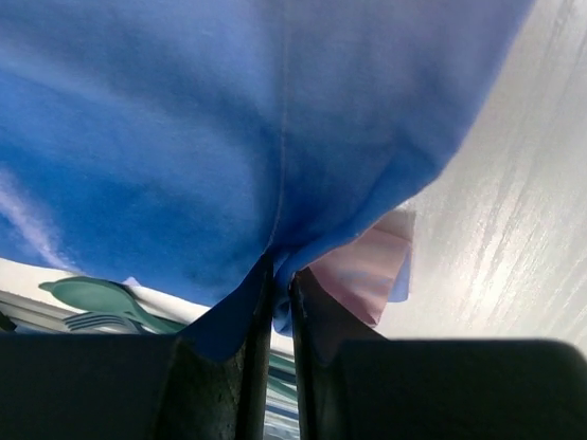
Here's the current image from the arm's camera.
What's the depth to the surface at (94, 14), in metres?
Approx. 0.098 m.
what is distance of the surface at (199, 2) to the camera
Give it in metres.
Approx. 0.092 m.
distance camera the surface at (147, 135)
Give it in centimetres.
Approx. 12.0 cm.
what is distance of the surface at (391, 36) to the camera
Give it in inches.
Approx. 3.5 in.
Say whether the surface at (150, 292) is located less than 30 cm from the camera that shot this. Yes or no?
Yes.
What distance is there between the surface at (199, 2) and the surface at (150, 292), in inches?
Approx. 6.9 in.
